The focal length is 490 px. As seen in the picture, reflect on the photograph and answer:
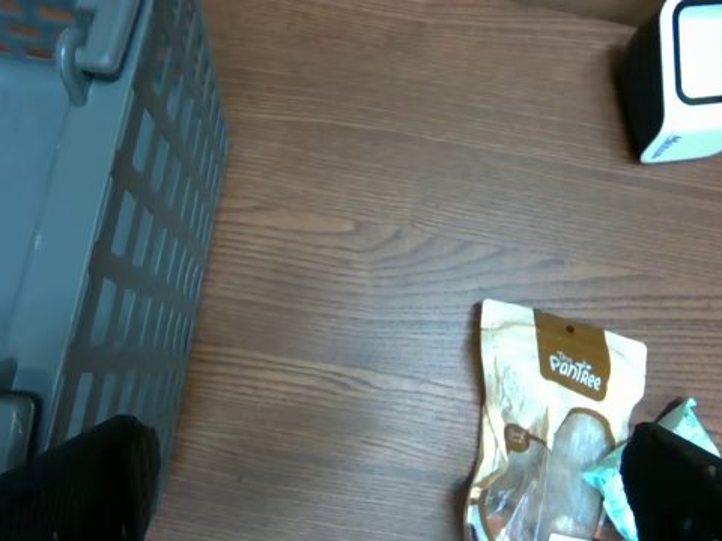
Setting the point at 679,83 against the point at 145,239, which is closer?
the point at 145,239

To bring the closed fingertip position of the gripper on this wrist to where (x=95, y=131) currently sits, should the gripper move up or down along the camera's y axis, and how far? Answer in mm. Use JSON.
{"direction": "up", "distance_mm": 80}

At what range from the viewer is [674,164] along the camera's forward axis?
44.4cm

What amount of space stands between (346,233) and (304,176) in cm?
6.3

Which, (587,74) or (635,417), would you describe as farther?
(587,74)

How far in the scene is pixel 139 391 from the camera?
25.1 centimetres

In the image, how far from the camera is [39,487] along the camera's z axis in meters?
0.070

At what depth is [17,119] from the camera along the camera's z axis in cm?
40.9

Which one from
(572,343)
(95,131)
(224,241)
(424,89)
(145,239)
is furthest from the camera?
(424,89)

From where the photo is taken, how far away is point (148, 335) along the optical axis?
10.09 inches

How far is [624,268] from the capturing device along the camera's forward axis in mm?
423

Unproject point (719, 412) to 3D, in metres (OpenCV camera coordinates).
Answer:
(0.309, 0.122, 0.400)

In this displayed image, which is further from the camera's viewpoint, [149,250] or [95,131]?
[149,250]

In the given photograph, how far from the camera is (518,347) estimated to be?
369mm

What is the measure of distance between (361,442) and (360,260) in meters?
0.147

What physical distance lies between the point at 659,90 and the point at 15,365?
462mm

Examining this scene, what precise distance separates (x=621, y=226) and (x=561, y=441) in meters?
0.202

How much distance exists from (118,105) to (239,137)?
0.270 m

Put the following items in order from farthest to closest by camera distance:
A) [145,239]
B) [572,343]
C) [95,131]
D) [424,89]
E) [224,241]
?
[424,89]
[224,241]
[572,343]
[145,239]
[95,131]

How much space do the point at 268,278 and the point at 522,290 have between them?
21.6 cm

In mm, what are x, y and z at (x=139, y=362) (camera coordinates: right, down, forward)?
(-109, 46, 245)

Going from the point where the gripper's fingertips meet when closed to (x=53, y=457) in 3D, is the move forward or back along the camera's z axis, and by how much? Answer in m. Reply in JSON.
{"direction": "back", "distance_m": 0.020}

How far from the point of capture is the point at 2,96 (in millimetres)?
411

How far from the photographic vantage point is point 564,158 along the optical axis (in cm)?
44.1

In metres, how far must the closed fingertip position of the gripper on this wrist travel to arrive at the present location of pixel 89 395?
0.138

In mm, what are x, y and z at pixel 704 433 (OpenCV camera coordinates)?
(277, 132, 375)

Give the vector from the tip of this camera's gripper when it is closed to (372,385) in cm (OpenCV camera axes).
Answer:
(0.6, 5.9, 29.9)
